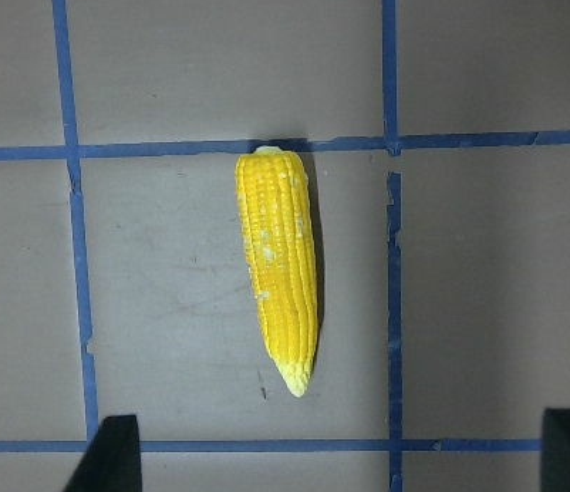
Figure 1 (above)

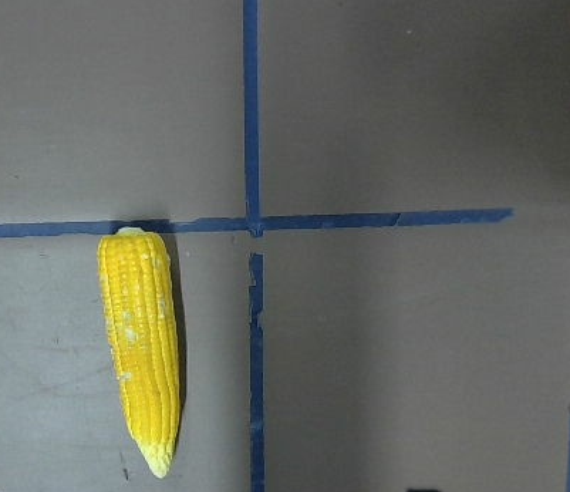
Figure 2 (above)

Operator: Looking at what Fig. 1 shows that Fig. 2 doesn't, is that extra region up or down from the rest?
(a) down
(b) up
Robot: a
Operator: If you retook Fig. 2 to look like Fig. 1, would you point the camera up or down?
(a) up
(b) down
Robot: b
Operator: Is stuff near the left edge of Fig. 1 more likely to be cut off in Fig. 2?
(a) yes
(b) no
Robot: a
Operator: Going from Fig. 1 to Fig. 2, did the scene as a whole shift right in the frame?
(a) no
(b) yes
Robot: a
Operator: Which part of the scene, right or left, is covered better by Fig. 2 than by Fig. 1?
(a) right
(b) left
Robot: a
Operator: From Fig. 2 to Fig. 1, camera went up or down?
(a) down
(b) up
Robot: a
